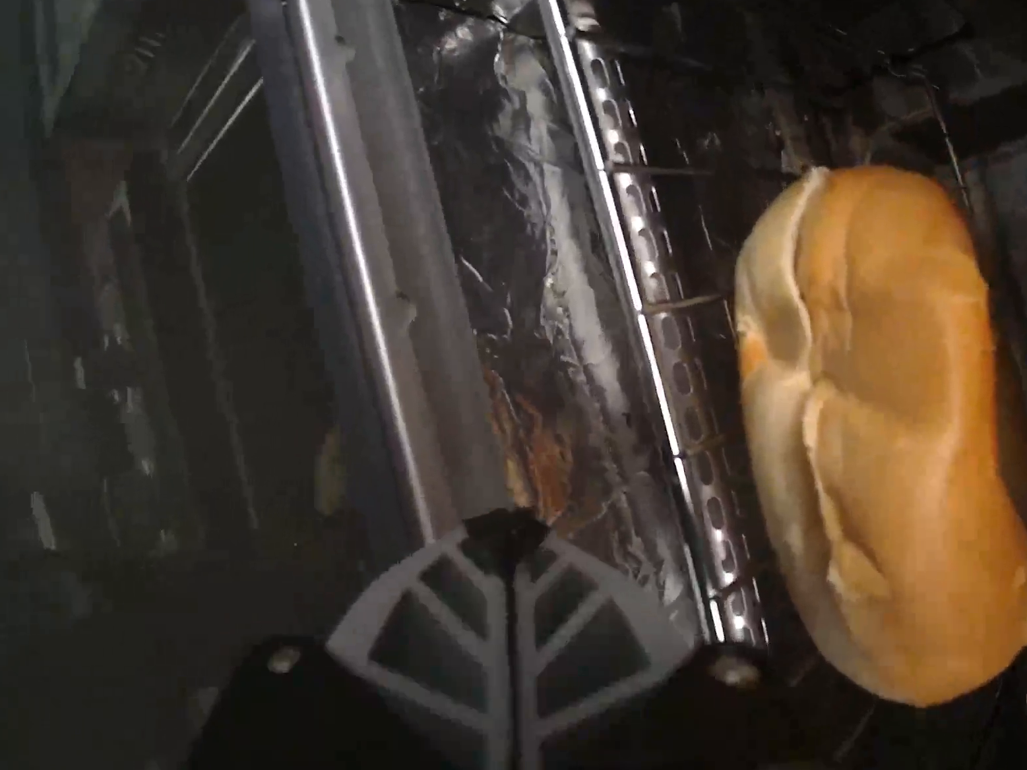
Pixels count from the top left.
1. please estimate depth for the golden bagel @ x=883, y=438
Roughly 8.9 centimetres from the viewpoint.
2. Is the width of the golden bagel @ x=883, y=438 above 7.3 centimetres?
no
